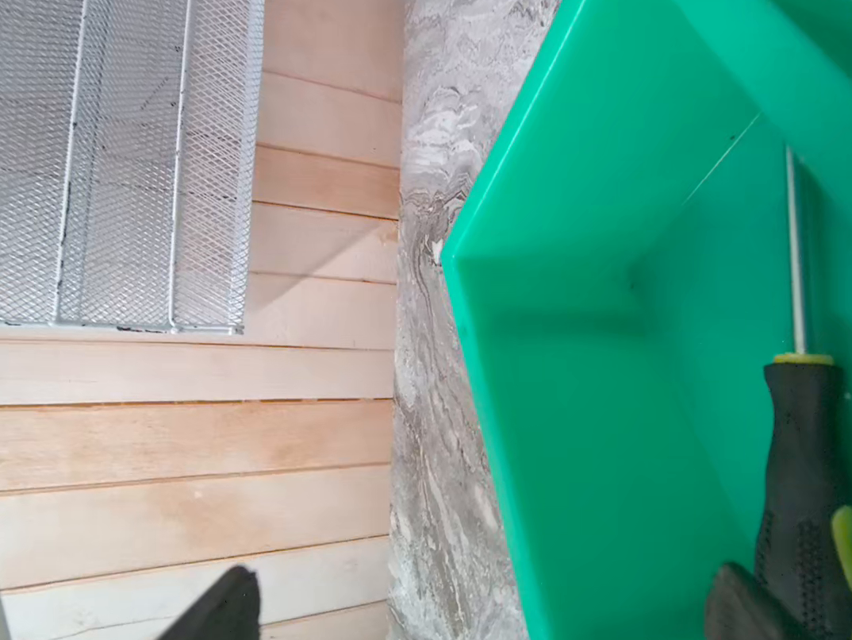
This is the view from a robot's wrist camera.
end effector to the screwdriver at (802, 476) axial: 4 cm
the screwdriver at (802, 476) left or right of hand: Right
